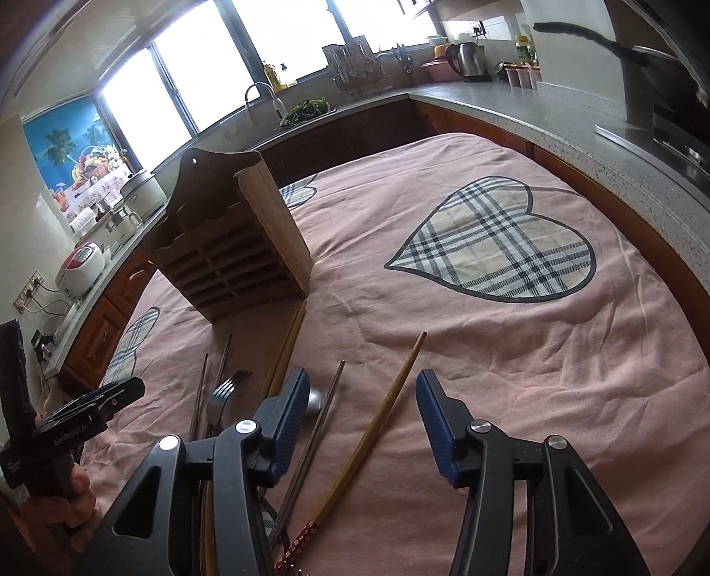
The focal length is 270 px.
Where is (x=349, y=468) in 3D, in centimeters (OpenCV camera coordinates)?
(-0.7, 9.7, 13.9)

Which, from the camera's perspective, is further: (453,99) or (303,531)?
(453,99)

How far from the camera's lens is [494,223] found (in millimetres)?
239

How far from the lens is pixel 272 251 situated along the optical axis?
230mm

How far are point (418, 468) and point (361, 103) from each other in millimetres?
1385

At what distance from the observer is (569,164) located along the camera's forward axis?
24.5cm

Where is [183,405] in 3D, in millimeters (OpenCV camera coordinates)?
(-181, 104, 221)

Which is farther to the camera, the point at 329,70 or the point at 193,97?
the point at 193,97

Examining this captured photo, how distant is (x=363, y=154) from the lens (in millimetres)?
1162

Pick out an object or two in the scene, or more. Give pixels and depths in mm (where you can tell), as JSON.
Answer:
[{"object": "black handle", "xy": [76, 428]}, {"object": "wooden chopstick", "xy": [391, 399], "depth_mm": 163}]

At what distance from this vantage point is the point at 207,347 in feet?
0.882

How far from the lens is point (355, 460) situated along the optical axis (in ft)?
0.467

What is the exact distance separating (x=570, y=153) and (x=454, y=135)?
27.4cm

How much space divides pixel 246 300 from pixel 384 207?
0.201m

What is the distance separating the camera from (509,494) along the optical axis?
47mm

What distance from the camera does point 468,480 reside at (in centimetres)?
6.3

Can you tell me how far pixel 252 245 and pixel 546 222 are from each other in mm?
278

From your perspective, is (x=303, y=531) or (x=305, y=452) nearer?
(x=303, y=531)
